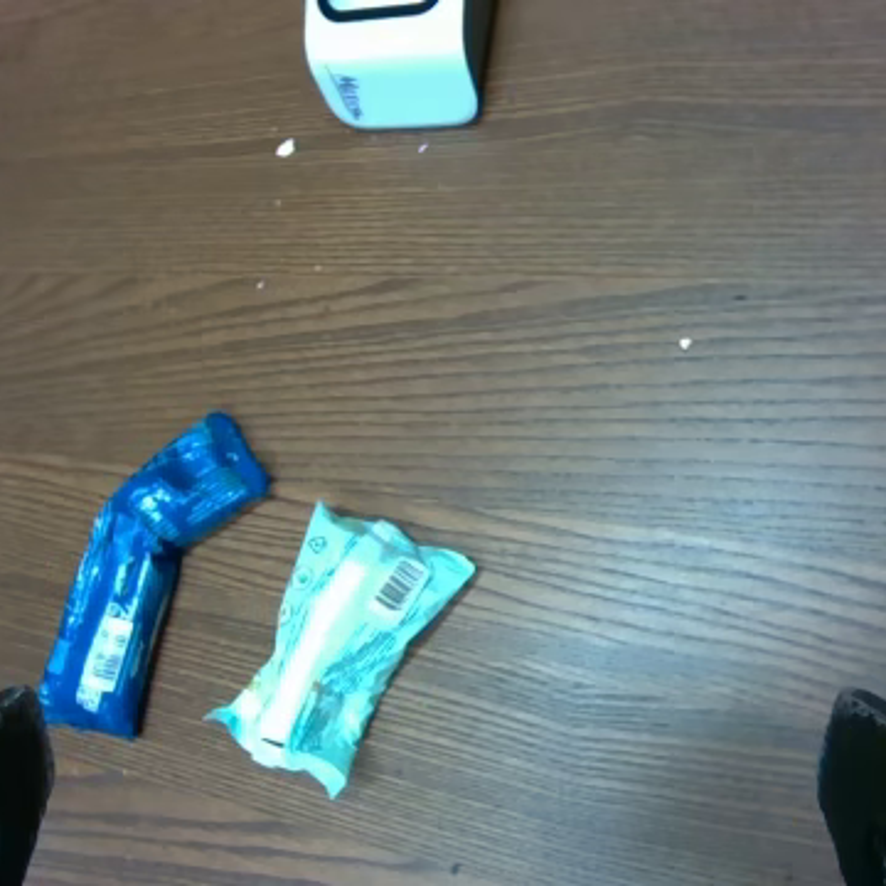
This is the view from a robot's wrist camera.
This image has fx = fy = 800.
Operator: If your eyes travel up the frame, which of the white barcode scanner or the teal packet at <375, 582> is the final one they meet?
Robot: the white barcode scanner
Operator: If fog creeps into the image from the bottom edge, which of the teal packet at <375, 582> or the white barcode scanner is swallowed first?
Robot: the teal packet
